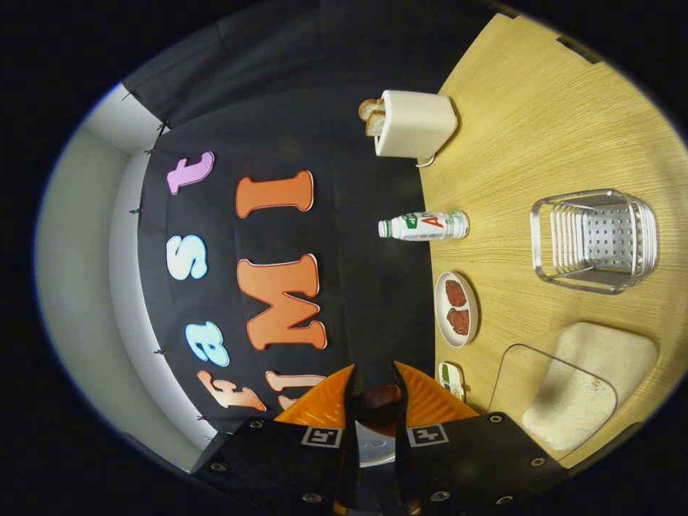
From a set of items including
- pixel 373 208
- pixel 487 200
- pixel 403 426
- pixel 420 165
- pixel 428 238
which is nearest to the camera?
pixel 403 426

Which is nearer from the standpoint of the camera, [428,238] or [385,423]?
[385,423]

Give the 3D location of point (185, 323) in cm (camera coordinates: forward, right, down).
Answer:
(83.0, -73.6, 32.5)

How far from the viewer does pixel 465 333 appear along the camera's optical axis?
0.42 meters

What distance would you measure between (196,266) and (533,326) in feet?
3.44

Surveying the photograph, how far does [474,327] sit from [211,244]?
91.2cm

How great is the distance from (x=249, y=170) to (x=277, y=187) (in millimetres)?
172

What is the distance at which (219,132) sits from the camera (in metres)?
0.81

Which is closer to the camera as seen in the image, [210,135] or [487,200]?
[487,200]

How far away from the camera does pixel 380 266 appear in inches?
29.92

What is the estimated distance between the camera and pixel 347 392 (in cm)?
10.0

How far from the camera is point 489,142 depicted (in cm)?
26.5

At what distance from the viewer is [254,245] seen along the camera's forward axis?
78.6cm

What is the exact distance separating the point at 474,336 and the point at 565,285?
0.956 ft

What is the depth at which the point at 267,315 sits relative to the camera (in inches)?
31.22

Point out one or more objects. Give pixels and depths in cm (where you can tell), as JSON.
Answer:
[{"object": "wooden spoon", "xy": [378, 395], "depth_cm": 9.9}, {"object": "rice tray", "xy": [588, 390]}, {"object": "metal chopstick holder", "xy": [593, 240]}]

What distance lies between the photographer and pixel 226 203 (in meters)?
0.80

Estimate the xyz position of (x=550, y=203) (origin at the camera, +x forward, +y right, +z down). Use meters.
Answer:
(0.177, 0.230, -0.073)
